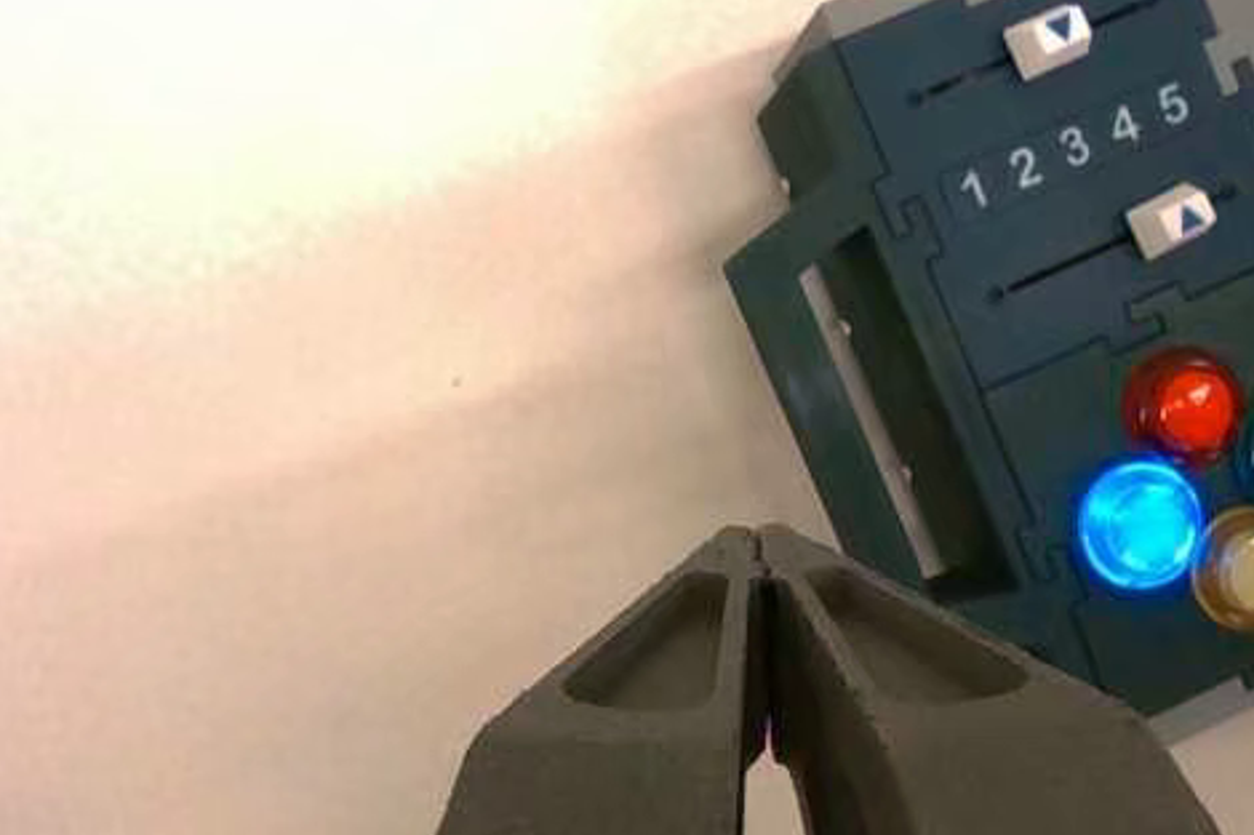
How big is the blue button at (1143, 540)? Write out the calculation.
Real size ≈ 3.6 cm
Opposite edges: (1118, 462), (1161, 592)
Apparent size = √((1161 - 1118)² + (592 - 462)²) = 137 px
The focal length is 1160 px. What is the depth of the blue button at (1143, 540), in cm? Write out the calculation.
Depth = focal length × real size / apparent size = 1160 × 3.6 / 137 = 30.5 cm
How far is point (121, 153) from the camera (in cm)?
36.7
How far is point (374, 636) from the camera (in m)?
0.376
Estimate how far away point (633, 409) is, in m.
0.383
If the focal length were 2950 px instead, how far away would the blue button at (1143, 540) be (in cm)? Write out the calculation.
Depth = focal length × real size / apparent size = 2950 × 3.6 / 137 = 77.5 cm
